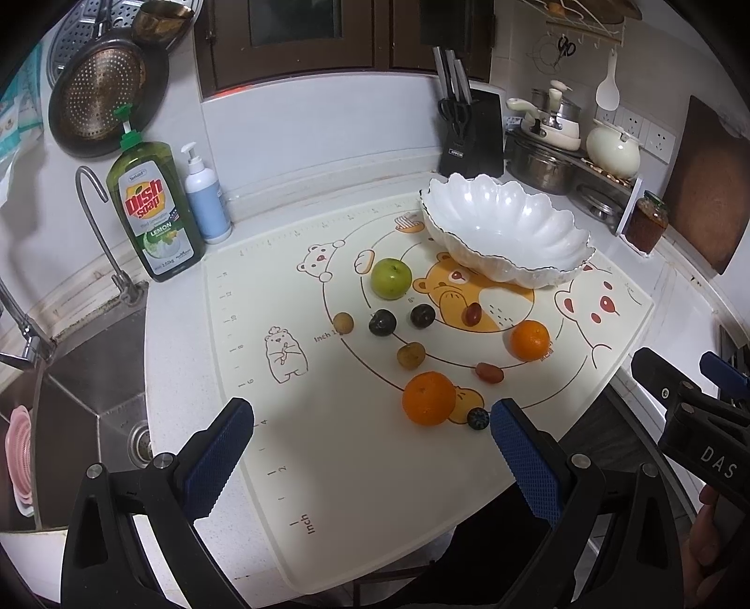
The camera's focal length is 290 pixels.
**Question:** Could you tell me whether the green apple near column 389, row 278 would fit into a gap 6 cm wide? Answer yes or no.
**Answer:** yes

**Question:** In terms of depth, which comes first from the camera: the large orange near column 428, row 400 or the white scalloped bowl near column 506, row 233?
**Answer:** the large orange

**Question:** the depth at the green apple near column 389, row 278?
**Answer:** 13 in

